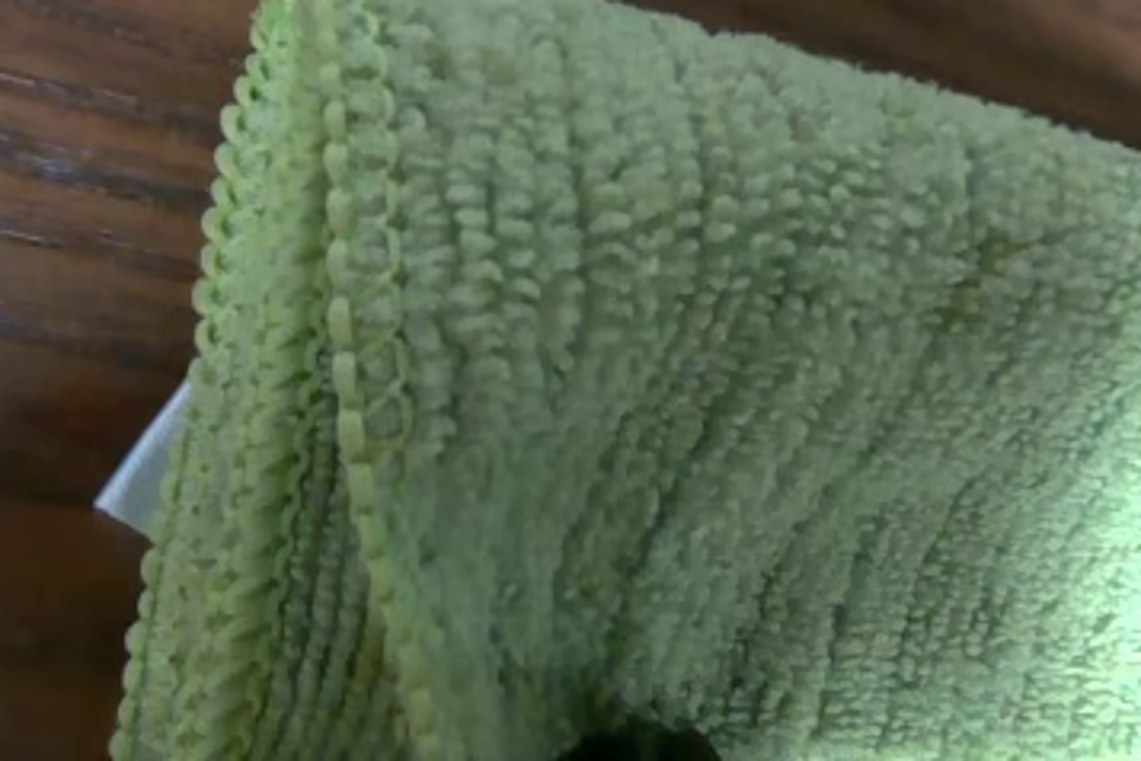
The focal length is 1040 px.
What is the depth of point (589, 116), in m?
0.076
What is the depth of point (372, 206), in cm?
7.1
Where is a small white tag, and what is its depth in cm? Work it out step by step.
Pixel: (132, 494)
Edge pixels: (121, 518), (187, 387)
Span in the image = sqrt((187 - 121)**2 + (518 - 387)**2) = 147 px
Physical span ~ 1.1 cm
Distance from the camera = focal length * physical span / span in the image = 1040 * 1.1 / 147 = 7.8 cm
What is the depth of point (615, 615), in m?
0.087
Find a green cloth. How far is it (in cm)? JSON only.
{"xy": [794, 410], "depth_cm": 8.9}
